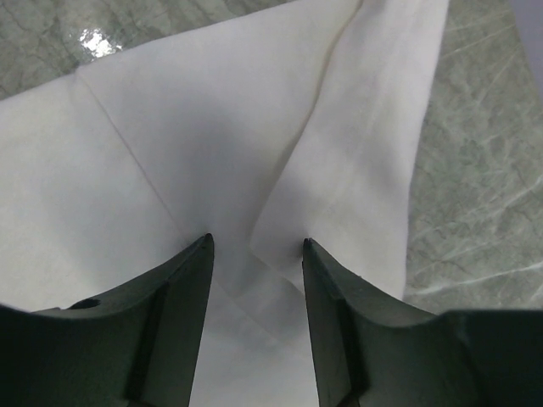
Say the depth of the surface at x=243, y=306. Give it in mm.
Depth: 165mm.
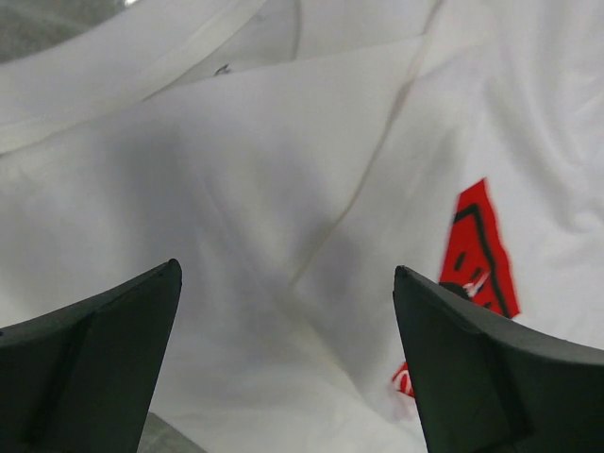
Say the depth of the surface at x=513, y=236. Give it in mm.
Depth: 262mm.
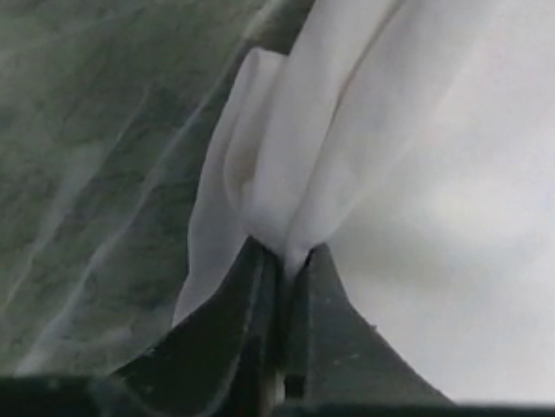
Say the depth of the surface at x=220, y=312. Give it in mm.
Depth: 104mm.
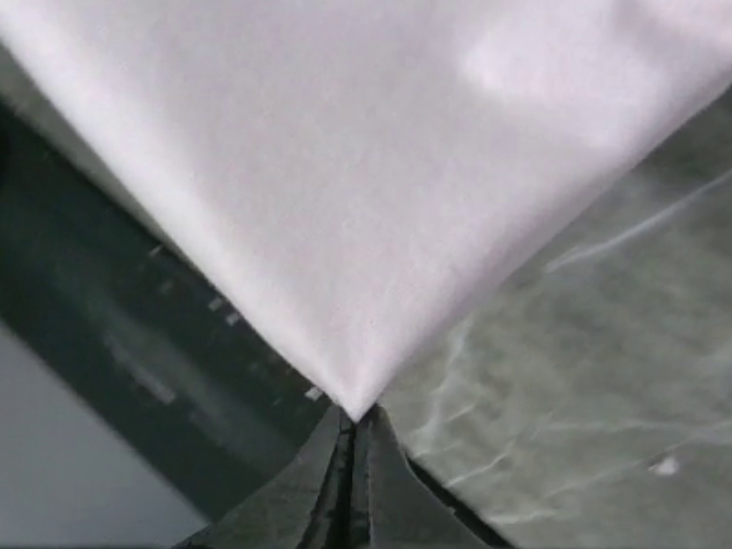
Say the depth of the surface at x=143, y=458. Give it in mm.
Depth: 390mm.
